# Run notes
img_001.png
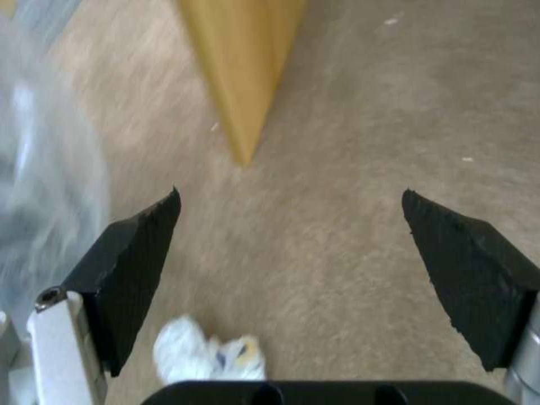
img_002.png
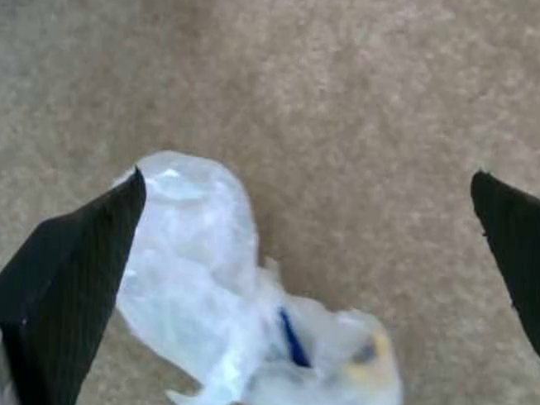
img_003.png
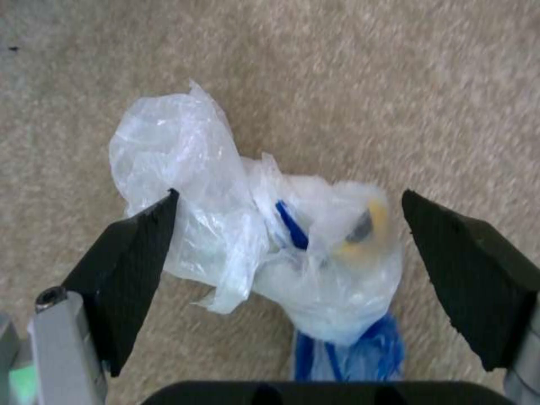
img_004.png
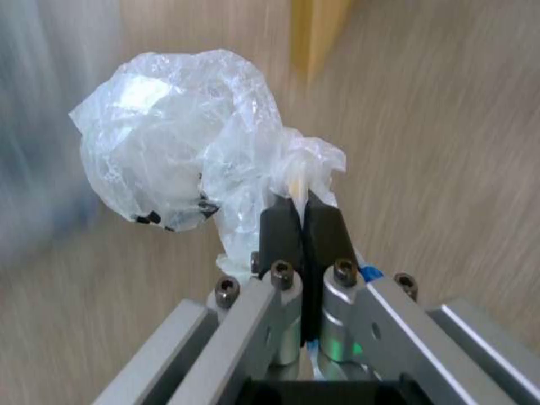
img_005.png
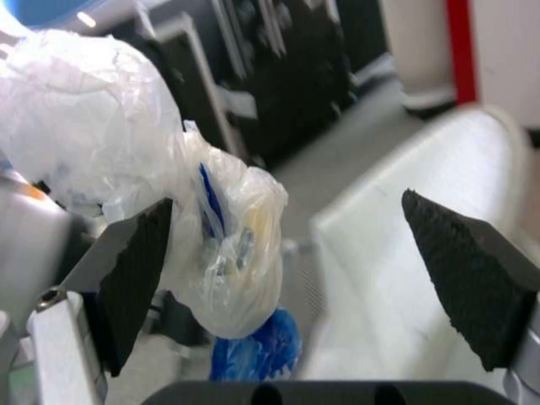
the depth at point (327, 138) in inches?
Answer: 73.2
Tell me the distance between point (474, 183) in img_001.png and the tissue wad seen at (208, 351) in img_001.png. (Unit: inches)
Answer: 16.2
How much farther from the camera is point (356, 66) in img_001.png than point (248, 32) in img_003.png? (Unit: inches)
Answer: 12.2
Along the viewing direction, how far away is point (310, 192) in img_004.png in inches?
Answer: 5.2
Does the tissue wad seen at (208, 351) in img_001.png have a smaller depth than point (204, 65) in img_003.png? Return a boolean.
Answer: false
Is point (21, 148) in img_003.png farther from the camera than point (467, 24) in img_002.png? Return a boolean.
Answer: false
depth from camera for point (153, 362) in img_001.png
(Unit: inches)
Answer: 15.2
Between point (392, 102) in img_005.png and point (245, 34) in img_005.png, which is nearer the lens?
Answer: point (392, 102) in img_005.png
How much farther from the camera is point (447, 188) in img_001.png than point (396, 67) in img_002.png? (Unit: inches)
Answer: 5.4
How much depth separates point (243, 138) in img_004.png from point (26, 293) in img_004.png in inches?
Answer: 5.9
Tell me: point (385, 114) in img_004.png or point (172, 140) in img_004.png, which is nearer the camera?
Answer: point (172, 140) in img_004.png
